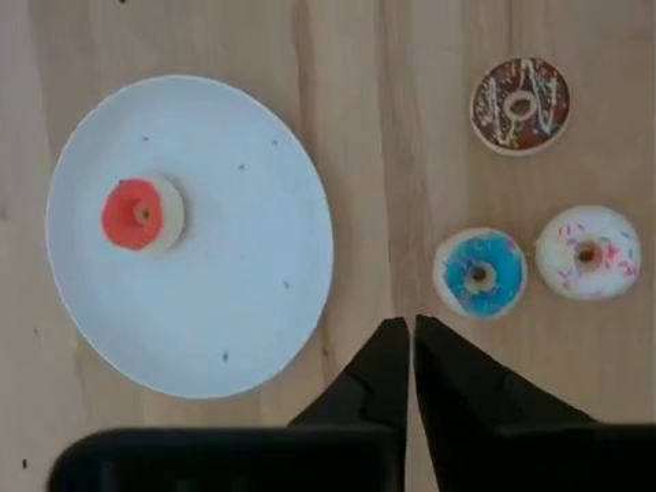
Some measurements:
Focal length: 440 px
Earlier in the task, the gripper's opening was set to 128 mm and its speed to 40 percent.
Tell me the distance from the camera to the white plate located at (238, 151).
27.2 centimetres
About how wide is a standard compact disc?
A standard compact disc is about 12 centimetres wide.
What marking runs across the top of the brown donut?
White drizzled lines
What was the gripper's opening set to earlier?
The gripper's opening was set to 128 mm.
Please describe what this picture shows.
A black gripper is above a wooden surface with a round plate holding one small donut, and three more small donuts lie to the right.
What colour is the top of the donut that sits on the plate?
The top of the donut on the plate is red.
